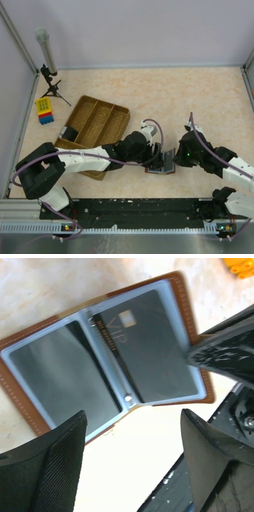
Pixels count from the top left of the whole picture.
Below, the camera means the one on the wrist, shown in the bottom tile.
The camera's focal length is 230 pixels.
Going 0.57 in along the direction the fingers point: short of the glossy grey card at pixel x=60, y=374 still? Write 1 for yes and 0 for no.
1

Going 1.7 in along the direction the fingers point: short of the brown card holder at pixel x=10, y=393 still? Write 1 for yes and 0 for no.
0

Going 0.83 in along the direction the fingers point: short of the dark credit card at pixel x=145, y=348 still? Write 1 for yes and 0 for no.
1

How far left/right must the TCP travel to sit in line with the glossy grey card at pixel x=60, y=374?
Lining my fingers up with the glossy grey card at pixel x=60, y=374 takes a sideways move of 56 mm to the left.

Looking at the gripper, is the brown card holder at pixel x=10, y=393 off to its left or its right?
To grasp the brown card holder at pixel x=10, y=393, the jaws have to slide left.

